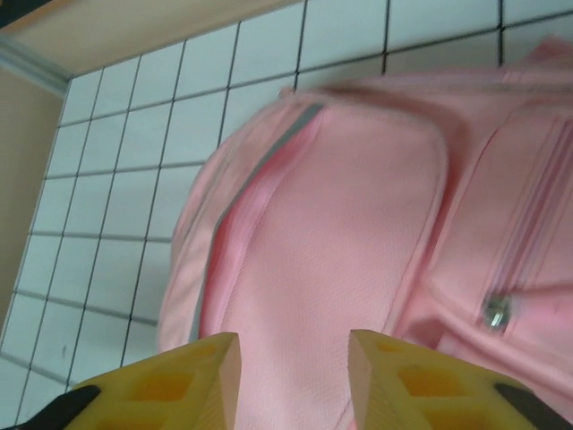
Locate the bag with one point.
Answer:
(358,223)

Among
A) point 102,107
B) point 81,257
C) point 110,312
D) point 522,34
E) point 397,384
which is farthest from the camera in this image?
point 102,107

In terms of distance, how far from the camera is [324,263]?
216 millimetres

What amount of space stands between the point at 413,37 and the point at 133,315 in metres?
0.44

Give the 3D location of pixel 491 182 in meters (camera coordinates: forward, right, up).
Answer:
(0.176, 0.103, 0.018)

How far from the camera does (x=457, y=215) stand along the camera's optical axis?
0.18 metres

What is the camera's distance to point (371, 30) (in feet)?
1.20

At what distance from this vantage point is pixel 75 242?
0.54 m

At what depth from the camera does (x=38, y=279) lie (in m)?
0.56

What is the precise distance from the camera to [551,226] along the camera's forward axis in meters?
0.16

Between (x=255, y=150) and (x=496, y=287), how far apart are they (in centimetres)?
16.2

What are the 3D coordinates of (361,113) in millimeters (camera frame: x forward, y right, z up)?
(221, 47, 66)

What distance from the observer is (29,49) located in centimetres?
62.3

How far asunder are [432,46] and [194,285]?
0.30 meters

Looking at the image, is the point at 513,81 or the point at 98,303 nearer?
the point at 513,81

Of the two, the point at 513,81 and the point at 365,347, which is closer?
the point at 365,347

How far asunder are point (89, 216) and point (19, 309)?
0.21 metres

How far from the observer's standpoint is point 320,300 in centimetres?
21.2
